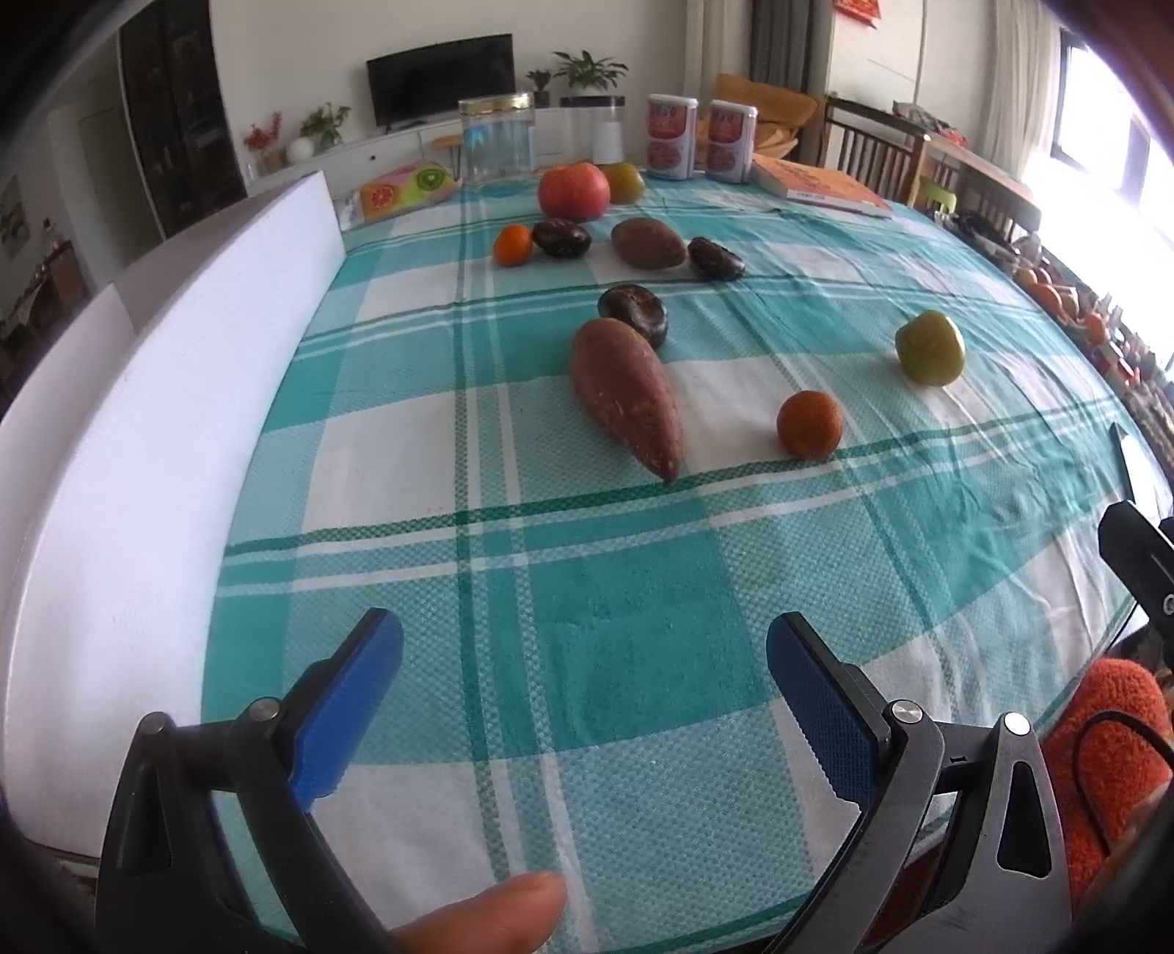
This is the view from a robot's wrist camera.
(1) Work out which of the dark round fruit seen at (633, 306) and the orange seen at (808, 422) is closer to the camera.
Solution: the orange
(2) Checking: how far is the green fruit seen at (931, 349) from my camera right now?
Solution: 0.212m
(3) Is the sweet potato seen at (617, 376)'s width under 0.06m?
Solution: yes
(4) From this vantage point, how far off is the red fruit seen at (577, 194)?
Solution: 0.344m
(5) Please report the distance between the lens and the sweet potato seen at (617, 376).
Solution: 0.186m
